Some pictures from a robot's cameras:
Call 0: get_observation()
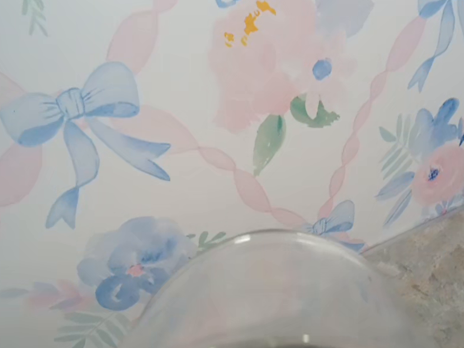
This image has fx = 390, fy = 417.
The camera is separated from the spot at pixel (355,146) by sixty-three centimetres.
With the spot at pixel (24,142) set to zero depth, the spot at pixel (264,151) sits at ten centimetres.
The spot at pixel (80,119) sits forty-nine centimetres from the camera.
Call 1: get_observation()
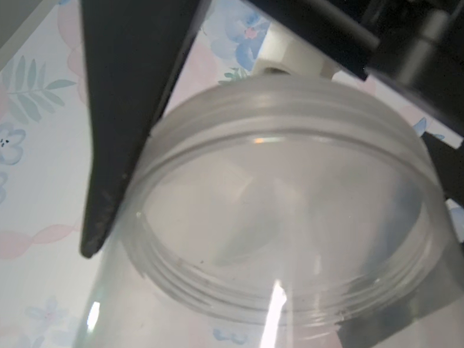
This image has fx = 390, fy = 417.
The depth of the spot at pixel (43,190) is sixty-one centimetres.
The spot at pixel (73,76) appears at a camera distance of sixty-seven centimetres.
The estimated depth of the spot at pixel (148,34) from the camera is seven centimetres.
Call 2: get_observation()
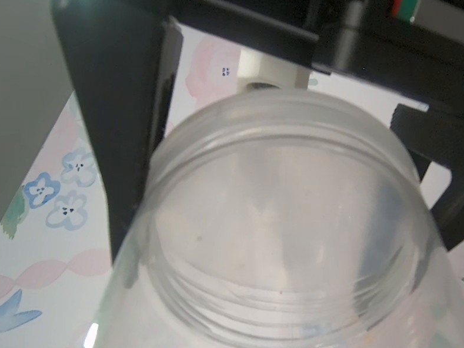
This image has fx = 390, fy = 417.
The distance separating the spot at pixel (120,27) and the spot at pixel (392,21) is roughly five centimetres.
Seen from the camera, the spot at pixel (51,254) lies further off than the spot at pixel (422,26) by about fifty-two centimetres.
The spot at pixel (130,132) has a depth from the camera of nine centimetres.
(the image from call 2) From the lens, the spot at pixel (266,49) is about eleven centimetres away.
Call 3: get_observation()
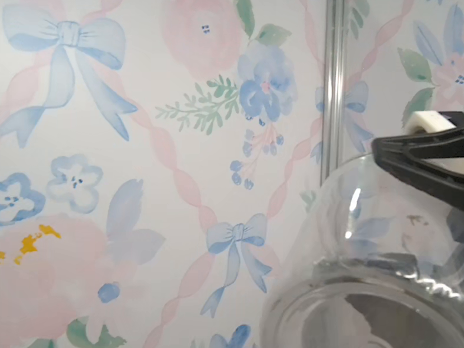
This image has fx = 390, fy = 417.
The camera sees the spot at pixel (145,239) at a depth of sixty-two centimetres.
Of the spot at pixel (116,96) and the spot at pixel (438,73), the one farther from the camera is the spot at pixel (438,73).
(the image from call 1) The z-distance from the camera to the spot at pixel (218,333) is six centimetres.
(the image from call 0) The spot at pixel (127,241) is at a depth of fifty-seven centimetres.
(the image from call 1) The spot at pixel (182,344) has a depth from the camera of six centimetres.
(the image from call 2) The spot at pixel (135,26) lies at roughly eight centimetres from the camera.
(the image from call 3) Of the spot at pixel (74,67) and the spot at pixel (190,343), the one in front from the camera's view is the spot at pixel (74,67).
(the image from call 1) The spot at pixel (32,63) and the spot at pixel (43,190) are twenty centimetres apart.
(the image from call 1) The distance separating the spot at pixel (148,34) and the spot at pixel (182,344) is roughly five centimetres.
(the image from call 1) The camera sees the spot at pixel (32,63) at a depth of sixty-eight centimetres.
